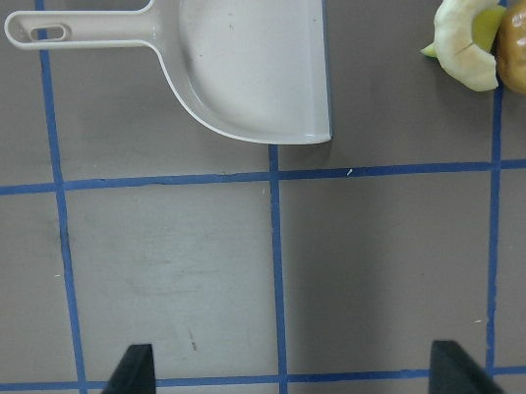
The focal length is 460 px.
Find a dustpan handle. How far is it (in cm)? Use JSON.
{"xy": [30, 29], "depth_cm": 40.6}
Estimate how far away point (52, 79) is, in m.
0.49
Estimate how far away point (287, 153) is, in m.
0.50
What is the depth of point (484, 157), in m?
0.49
